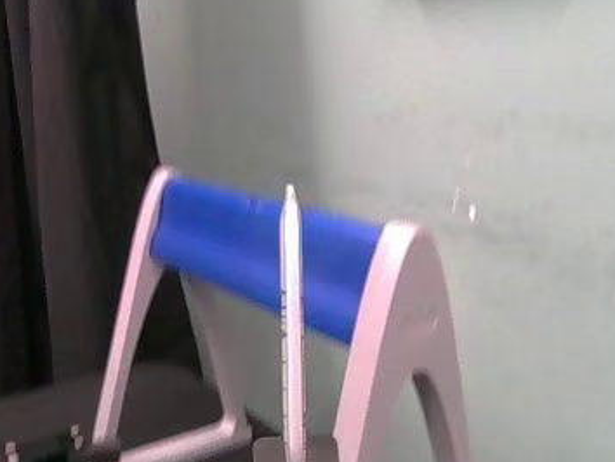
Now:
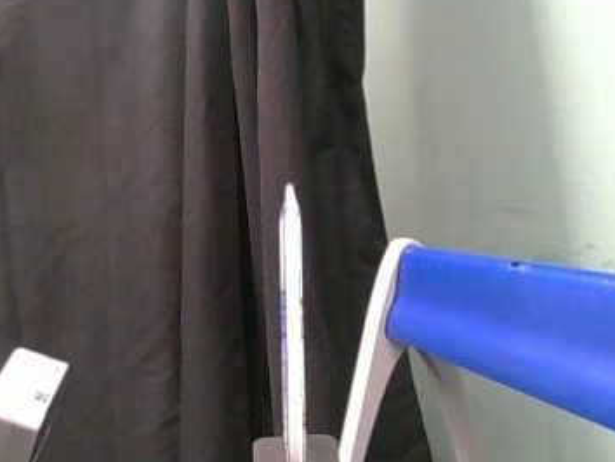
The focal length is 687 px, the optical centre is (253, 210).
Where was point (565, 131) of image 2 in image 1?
[315, 63]
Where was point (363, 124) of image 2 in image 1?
[137, 42]
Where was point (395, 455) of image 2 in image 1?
[164, 348]
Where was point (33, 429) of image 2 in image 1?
out of view
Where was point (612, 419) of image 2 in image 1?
[311, 323]
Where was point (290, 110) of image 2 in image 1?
[63, 27]
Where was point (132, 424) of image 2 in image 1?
out of view
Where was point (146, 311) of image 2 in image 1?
out of view
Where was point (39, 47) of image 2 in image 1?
out of view
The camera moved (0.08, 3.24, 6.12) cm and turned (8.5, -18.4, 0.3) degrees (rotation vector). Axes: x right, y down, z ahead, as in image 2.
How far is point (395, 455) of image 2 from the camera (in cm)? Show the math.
Same point in image 1: (164, 348)
Lens distortion: small
With the camera's turn undone = (164, 348) rotated by (-8.5, 18.4, -0.3) degrees = (389, 461)
Shift in x = 389 − 395 = -6 px, too small to triangulate
Depth ≈ 114.8 cm
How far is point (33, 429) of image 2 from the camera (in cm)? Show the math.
Same point in image 1: out of view, so can't triangulate
Depth ≈ 25.6 cm
